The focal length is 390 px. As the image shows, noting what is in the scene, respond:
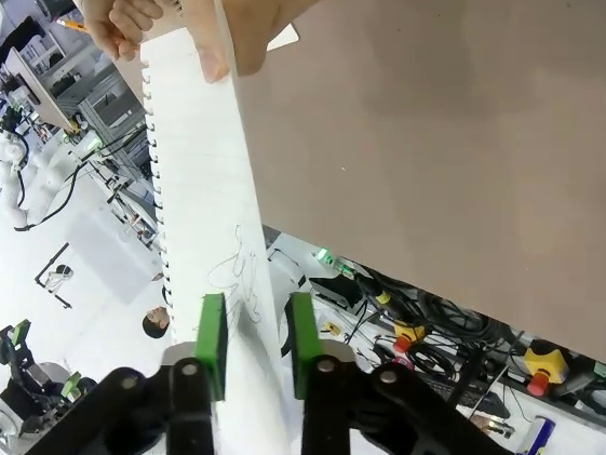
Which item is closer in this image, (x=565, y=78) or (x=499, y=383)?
(x=565, y=78)

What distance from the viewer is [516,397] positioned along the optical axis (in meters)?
0.80

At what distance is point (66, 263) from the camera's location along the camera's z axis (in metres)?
2.37

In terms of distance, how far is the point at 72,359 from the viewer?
2.39 m

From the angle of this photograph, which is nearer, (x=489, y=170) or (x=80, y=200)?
(x=489, y=170)

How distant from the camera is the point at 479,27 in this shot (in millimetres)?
208

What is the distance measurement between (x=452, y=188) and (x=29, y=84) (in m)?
2.21

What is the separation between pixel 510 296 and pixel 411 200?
16.2 centimetres

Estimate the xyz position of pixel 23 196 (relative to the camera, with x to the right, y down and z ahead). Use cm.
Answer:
(-164.4, -18.6, 189.9)

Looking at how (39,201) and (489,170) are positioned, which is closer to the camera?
(489,170)

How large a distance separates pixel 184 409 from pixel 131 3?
1.375ft

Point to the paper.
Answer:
(211,228)

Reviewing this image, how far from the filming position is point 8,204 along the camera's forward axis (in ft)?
6.02

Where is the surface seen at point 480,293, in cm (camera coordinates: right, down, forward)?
(21.3, 7.9, 43.7)

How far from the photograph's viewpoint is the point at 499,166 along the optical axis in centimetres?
28.4

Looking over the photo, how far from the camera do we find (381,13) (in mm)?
248

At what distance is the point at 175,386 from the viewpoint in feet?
0.30
